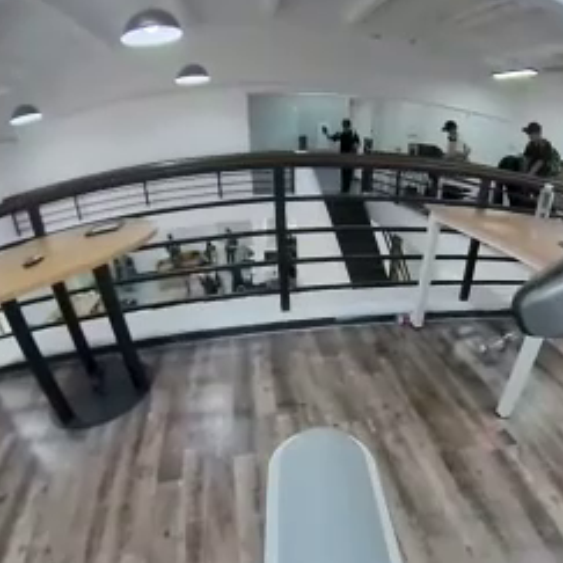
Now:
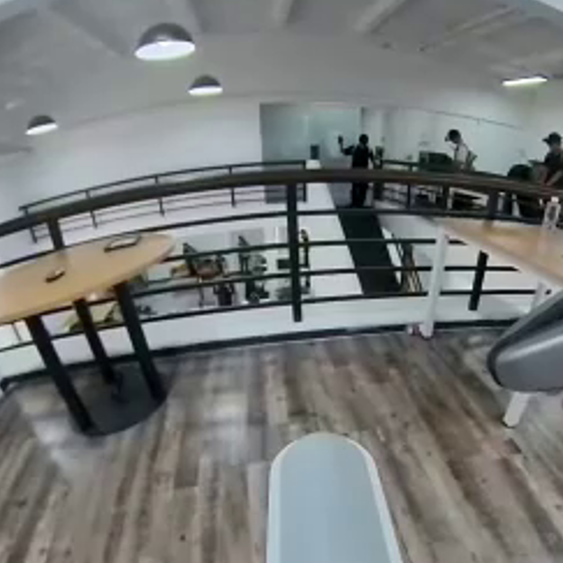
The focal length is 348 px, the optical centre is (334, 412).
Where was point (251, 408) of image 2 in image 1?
[237, 399]
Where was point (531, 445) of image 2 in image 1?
[525, 437]
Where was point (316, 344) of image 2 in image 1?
[304, 333]
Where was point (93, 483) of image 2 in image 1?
[74, 477]
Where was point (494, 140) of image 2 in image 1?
[483, 133]
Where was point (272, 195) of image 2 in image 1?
[259, 182]
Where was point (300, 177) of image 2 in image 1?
[288, 161]
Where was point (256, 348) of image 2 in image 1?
[242, 338]
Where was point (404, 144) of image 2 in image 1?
[393, 137]
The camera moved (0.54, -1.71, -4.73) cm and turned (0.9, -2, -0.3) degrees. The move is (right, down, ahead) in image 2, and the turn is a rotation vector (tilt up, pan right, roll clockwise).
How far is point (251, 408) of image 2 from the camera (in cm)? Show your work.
In image 1: (237, 399)
Lens distortion: small
With the camera's turn undone = (237, 399) rotated by (-0.9, 2, 0.3) degrees = (250, 404)
Disparity in y = 404 - 408 = -4 px, too small to triangulate
Estimated depth ≈ 161.9 cm
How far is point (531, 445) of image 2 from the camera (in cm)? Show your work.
In image 1: (525, 437)
Lens distortion: too large to triangulate
Estimated depth ≈ 145.6 cm
